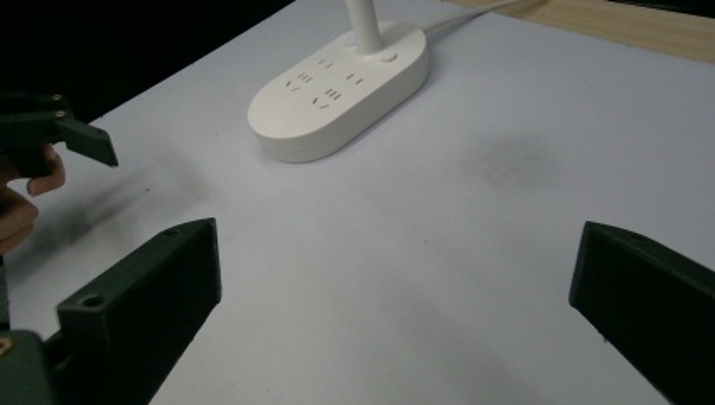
How far does point column 22, row 103 sit from point column 338, row 135, in centimeters? Round it. About 23 cm.
How far away does point column 22, row 103 sit from the point where this was shot, in centimeters? Round it. About 26 cm.
what depth is point column 34, row 238 at
[centimeters] Round it. About 34 cm.
For my depth test, please say which of point column 510, row 124 and point column 592, row 280 is the farther object. Point column 510, row 124.
Tell me how far into the scene point column 159, row 257 sits, measured from the camera. [centimeters] Round it. About 7 cm.
